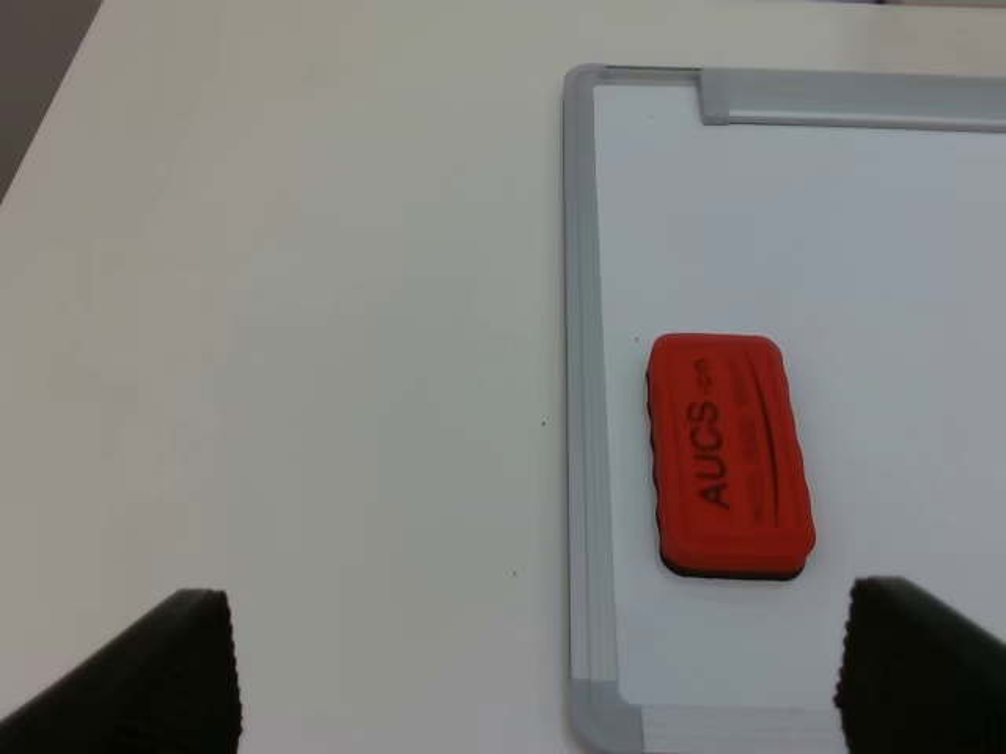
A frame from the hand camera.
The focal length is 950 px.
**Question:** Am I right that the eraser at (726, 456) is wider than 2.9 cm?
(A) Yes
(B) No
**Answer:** A

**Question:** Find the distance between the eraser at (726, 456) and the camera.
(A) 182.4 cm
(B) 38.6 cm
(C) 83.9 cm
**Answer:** B

